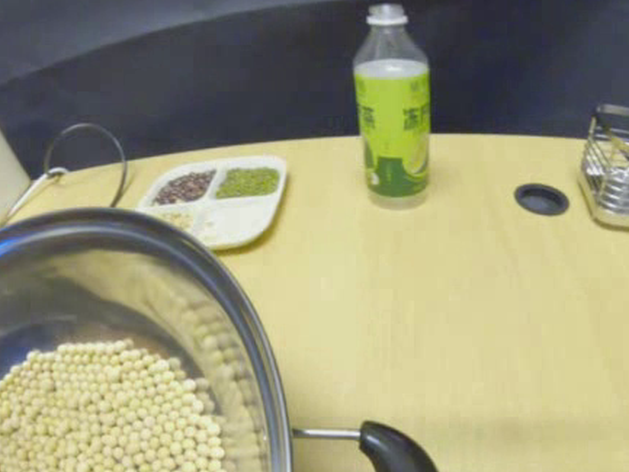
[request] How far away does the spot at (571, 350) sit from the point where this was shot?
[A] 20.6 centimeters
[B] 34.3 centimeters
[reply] [A]
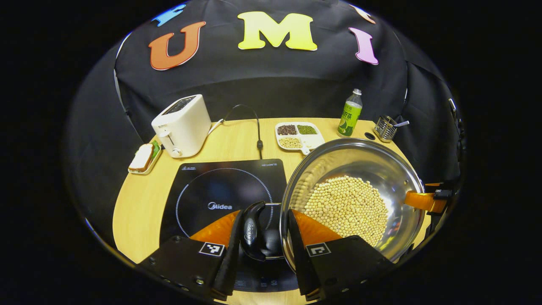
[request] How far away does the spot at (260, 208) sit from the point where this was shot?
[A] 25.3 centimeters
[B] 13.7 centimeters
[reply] [B]
